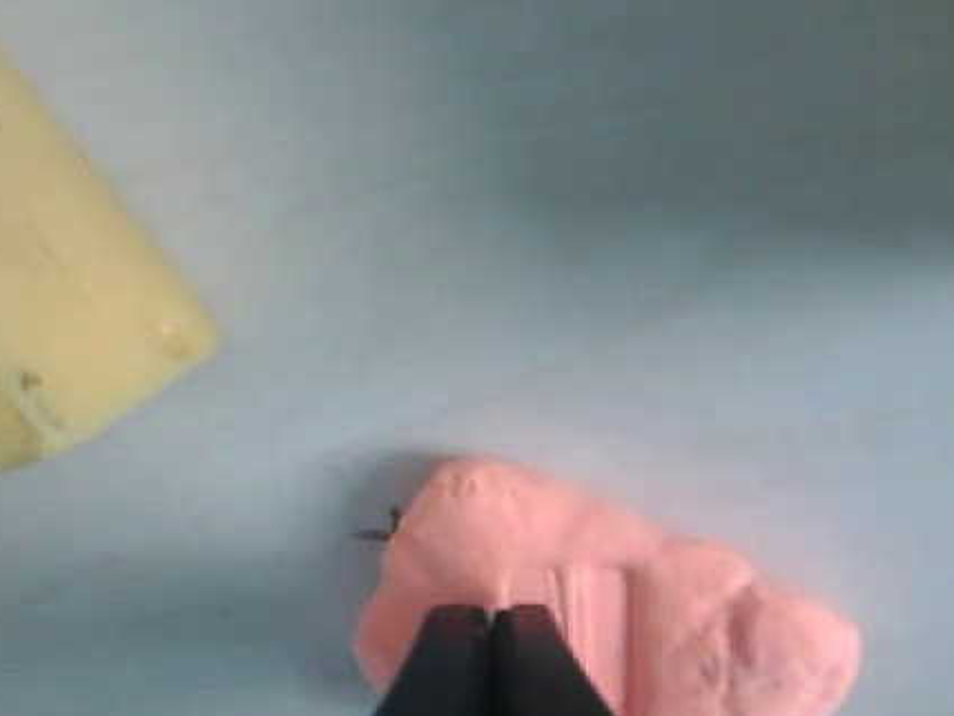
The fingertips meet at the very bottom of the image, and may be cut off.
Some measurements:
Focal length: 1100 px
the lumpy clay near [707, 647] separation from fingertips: 2.7 cm
